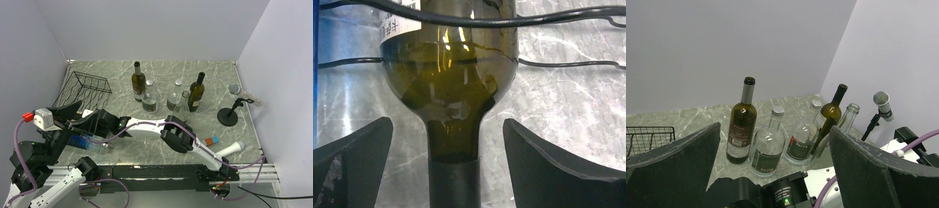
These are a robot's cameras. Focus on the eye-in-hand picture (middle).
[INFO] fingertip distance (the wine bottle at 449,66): 2.2in
